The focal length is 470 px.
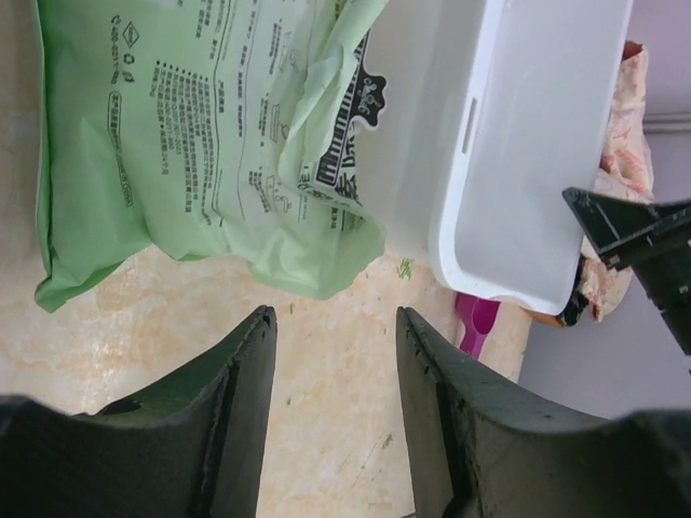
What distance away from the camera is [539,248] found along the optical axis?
1.817 ft

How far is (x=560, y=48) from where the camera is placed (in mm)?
572

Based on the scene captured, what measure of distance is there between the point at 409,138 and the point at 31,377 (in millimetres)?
298

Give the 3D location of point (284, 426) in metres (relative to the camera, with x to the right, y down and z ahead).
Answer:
(-0.058, 0.158, 0.437)

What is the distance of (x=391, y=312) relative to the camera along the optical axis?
53.6cm

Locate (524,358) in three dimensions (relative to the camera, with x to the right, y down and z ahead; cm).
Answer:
(36.1, 20.2, 94.9)

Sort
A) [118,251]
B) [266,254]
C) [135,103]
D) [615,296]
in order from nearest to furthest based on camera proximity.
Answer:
[135,103] → [118,251] → [266,254] → [615,296]

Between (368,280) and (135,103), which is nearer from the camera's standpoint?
(135,103)

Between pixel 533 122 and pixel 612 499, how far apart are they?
2.006 ft

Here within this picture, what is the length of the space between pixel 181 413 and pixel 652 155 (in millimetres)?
1046

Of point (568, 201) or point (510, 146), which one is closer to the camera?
point (568, 201)

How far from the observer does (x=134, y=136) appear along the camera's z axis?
222 millimetres

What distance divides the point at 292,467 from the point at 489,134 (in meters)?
0.465

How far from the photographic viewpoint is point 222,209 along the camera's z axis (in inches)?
10.30

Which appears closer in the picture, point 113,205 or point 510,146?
point 113,205

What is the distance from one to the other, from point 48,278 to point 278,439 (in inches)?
10.42

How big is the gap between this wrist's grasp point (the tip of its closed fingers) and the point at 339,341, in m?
0.335

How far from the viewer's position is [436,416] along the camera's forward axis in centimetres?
8.7

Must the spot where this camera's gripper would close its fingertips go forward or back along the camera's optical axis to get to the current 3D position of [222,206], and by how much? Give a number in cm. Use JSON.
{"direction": "forward", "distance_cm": 11.3}

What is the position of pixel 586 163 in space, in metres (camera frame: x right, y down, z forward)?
(0.279, -0.111, 0.542)

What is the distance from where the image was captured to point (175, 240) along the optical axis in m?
0.243

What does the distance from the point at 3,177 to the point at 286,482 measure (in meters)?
0.356

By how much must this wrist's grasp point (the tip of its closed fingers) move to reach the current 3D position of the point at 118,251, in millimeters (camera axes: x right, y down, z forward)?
(-119, -23, 97)

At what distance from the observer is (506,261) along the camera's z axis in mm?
573

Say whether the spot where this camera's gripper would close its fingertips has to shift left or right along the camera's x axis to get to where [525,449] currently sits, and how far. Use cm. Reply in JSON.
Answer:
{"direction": "right", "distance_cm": 2.2}

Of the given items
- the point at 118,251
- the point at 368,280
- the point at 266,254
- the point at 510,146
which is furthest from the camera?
the point at 510,146

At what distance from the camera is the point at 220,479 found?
0.250 feet
